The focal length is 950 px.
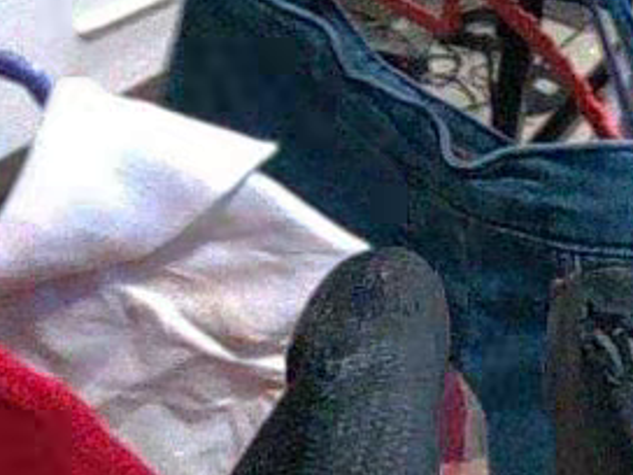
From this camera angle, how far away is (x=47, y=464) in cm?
22.0

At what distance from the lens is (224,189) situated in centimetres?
25.9

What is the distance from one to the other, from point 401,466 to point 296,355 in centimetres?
1.6

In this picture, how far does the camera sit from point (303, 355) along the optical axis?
0.08 metres

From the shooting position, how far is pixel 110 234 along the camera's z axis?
261 millimetres

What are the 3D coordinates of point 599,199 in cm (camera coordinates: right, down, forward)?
(9.2, -1.3, 30.1)

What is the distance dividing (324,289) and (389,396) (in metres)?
0.02

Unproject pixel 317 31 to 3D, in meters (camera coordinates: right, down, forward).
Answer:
(0.001, -0.081, 0.373)

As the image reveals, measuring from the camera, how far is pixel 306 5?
1.310ft

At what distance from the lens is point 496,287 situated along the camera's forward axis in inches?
12.67

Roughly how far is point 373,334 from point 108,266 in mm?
201

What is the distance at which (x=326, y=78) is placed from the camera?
37.1 cm

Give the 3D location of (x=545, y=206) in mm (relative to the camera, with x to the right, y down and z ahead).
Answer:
(76, -10, 307)

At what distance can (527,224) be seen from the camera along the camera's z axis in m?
0.31

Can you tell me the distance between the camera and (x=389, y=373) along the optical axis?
75 mm
